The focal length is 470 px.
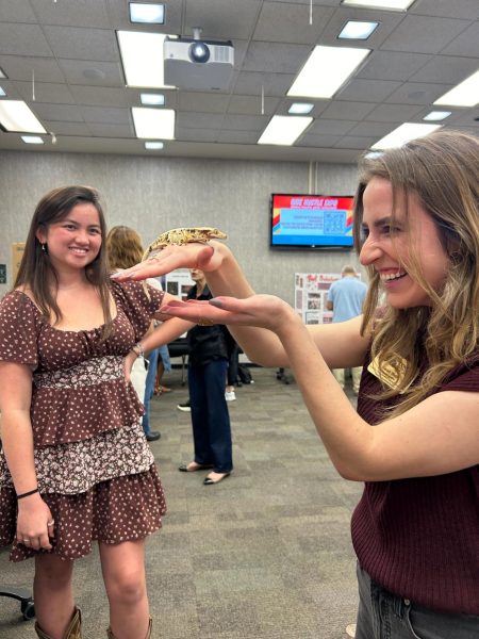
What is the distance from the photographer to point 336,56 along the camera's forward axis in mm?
4230

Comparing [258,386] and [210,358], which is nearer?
[210,358]

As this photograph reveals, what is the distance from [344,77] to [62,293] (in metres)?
4.26

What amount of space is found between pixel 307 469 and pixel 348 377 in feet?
12.3

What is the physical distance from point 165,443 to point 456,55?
4.33 metres

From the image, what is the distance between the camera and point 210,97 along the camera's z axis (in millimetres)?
5039

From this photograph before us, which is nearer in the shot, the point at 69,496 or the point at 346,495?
the point at 69,496

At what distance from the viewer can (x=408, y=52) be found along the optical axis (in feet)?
13.5

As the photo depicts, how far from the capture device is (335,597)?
209cm

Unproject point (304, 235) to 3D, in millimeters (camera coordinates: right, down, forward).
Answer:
(1112, -1419, 7898)

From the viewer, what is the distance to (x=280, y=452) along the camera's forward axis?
3.93 meters

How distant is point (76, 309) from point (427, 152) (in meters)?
1.05

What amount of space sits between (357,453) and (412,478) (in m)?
0.18

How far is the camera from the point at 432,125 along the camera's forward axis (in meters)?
6.14

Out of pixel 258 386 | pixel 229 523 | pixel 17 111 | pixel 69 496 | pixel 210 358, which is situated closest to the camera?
pixel 69 496

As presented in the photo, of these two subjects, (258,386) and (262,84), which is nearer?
(262,84)

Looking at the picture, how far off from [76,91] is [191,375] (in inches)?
137

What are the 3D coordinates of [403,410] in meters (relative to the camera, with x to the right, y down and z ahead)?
(0.28, 0.15, 0.78)

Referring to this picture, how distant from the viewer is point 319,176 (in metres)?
7.96

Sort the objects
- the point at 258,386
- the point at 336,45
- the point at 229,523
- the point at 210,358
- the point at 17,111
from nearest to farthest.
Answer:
the point at 229,523
the point at 210,358
the point at 336,45
the point at 17,111
the point at 258,386

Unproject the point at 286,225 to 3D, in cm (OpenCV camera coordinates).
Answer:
(80, -160, 788)

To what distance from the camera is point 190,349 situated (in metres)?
3.43

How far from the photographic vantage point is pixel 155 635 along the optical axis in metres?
1.86
